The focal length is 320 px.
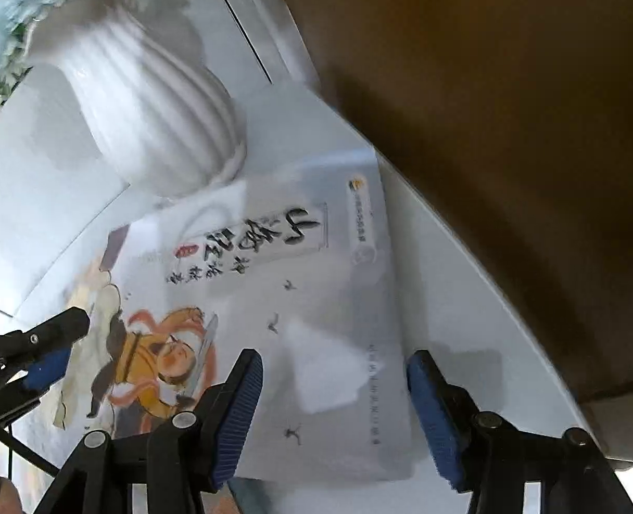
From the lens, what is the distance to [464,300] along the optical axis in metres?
0.134

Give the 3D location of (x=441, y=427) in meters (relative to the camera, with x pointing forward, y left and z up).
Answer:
(0.075, -0.034, -0.047)

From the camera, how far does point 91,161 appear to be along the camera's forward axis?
0.824ft

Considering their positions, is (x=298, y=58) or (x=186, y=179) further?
(x=298, y=58)

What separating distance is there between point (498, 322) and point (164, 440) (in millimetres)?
134

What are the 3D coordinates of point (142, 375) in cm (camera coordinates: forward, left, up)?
(15.9, 10.2, -6.8)

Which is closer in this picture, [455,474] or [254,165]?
[455,474]

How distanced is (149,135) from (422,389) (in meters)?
0.197

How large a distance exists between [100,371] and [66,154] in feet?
0.690

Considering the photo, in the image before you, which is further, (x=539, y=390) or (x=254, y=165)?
(x=254, y=165)

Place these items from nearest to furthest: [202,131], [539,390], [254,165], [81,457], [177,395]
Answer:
[81,457]
[539,390]
[177,395]
[202,131]
[254,165]

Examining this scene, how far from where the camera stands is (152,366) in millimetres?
160

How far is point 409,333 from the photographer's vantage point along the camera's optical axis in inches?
5.31

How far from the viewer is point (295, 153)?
223 mm

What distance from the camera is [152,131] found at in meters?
0.170

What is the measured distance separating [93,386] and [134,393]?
0.161 ft

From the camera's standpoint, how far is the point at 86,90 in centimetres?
13.3

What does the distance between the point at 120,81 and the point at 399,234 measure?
18.3 cm

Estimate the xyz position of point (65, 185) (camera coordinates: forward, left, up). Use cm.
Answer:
(25.1, 26.0, 7.7)

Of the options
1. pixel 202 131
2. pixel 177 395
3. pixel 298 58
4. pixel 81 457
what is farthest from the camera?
pixel 298 58

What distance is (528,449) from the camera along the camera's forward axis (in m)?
0.060

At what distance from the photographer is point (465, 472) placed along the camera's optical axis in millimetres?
59

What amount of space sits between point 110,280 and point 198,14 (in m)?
0.250
